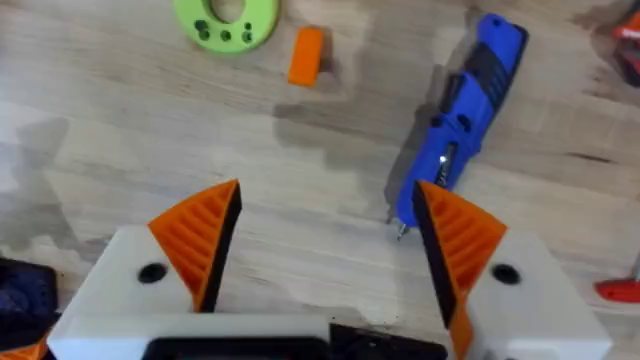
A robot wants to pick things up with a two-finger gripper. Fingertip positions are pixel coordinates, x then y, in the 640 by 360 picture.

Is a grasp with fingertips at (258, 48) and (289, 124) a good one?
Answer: No

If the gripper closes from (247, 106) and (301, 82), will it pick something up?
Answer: No

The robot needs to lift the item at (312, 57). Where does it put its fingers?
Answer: [[281, 49], [333, 60]]

